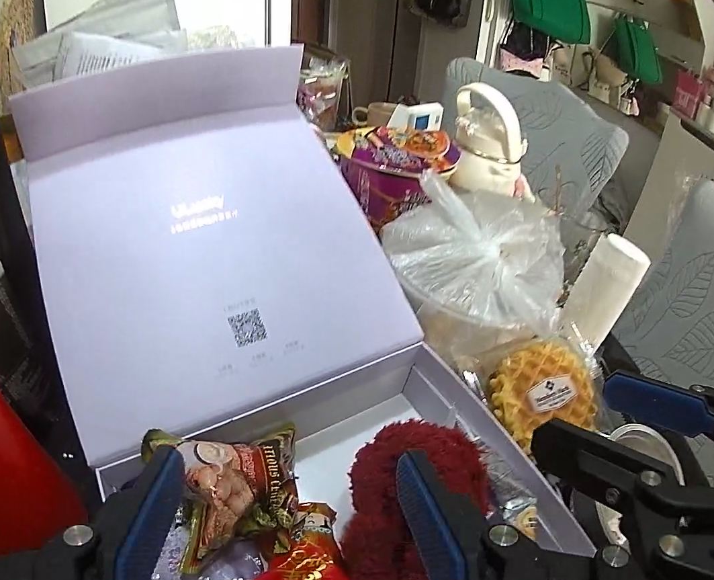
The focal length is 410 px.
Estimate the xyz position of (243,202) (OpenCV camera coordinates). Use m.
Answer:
(-0.074, -0.059, 0.264)

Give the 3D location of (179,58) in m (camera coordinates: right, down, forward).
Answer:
(-0.116, -0.170, 0.240)

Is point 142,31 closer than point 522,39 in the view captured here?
Yes

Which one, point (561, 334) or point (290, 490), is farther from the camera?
point (561, 334)

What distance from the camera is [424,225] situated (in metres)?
0.31

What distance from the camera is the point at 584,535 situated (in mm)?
178

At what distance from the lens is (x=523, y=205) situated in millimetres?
329

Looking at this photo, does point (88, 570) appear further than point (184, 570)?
No

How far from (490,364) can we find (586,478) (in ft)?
0.62

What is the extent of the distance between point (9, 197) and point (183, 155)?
4.94 inches

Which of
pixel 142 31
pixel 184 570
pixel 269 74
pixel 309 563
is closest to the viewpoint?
pixel 184 570

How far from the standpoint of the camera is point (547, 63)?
1.58m

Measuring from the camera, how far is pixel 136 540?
0.216 ft

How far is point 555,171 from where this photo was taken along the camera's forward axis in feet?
1.95

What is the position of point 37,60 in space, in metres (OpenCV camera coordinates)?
(-0.326, -0.272, 0.298)

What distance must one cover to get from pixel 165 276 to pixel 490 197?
0.26 metres

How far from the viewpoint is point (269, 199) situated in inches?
10.72

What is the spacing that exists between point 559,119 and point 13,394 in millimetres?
794

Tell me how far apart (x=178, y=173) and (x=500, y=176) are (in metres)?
0.33

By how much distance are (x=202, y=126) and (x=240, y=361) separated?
0.18 metres

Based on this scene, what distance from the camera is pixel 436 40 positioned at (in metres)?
1.95

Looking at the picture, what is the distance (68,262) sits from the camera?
0.20 metres

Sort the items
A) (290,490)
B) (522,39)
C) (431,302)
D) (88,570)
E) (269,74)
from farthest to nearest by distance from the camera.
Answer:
1. (522,39)
2. (269,74)
3. (431,302)
4. (290,490)
5. (88,570)
